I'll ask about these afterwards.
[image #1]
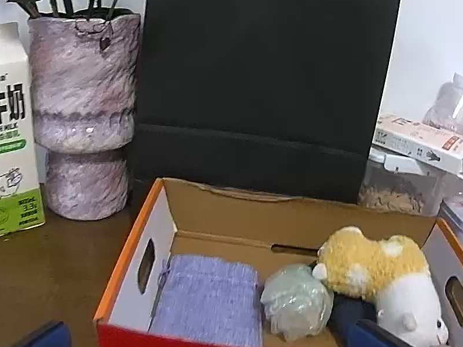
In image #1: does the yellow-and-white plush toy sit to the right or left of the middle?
right
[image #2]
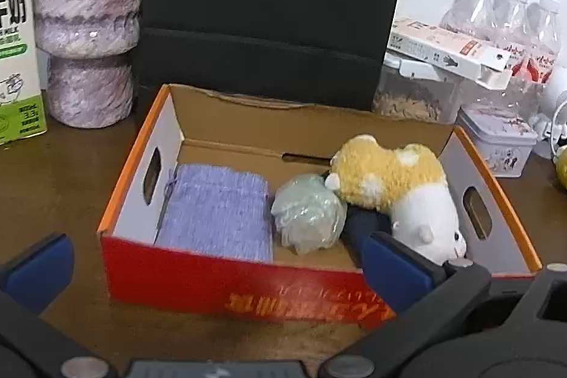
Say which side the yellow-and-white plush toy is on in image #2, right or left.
right
